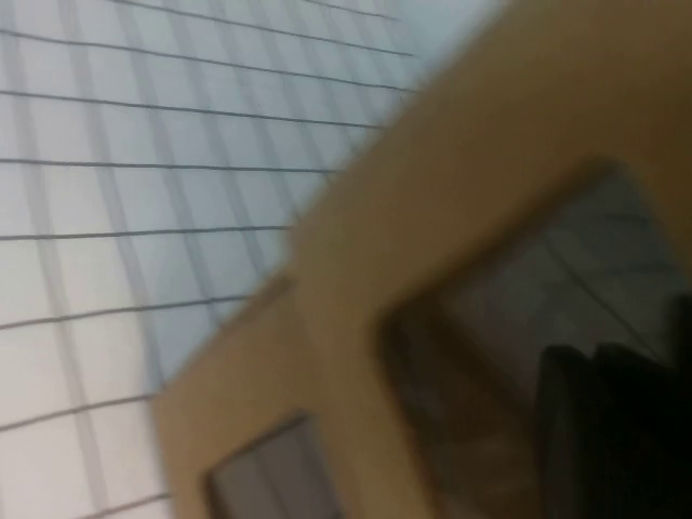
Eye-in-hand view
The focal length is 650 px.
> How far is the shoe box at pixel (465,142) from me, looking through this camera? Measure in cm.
17.2 cm
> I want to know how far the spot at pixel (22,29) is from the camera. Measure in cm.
39.9 cm
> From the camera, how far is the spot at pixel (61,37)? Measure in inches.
16.3 in
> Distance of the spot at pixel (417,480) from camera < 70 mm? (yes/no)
no
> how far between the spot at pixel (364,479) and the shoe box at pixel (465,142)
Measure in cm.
10.2 cm
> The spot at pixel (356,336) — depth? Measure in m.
0.198 m
